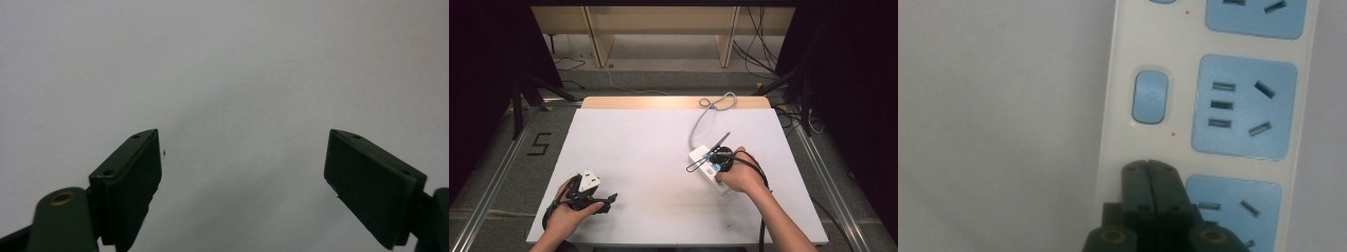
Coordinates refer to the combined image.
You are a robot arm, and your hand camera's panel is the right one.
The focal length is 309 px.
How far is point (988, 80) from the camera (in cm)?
13.6
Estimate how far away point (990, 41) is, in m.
0.135
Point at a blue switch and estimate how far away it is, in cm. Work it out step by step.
Pixel: (1150, 97)
Edge pixels: (1147, 124), (1153, 72)
Apparent size = √((1153 - 1147)² + (124 - 72)²) = 52 px
Real size ≈ 1.8 cm
Distance = focal length × real size / apparent size = 309 × 1.8 / 52 = 10.7 cm
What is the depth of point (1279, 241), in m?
0.110
